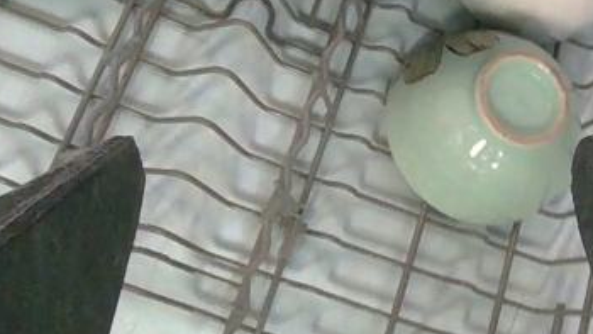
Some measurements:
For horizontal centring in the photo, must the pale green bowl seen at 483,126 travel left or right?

left

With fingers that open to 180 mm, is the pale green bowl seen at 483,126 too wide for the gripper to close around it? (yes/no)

No.

